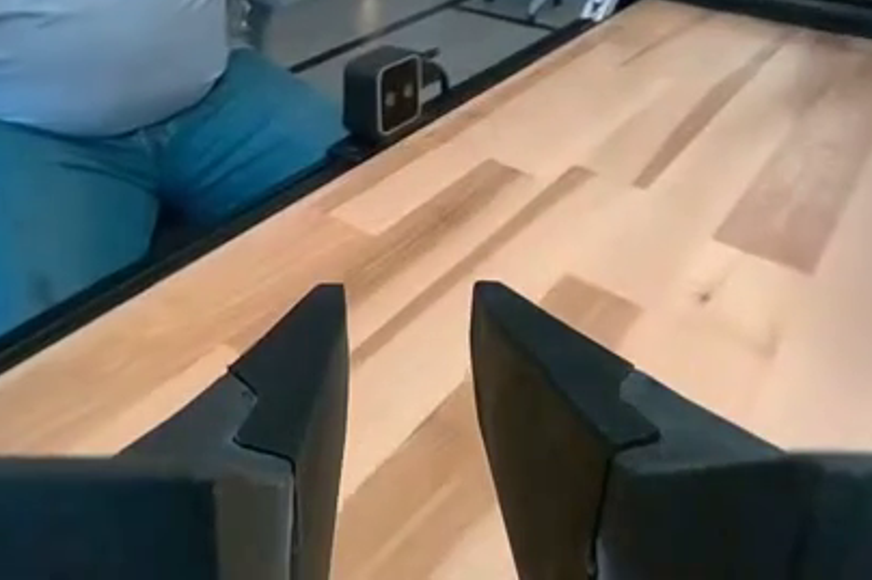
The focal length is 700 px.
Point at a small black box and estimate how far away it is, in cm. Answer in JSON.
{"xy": [385, 93], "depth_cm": 42.2}
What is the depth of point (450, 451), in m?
0.25
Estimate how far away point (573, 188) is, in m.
0.40
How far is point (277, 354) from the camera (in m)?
0.08
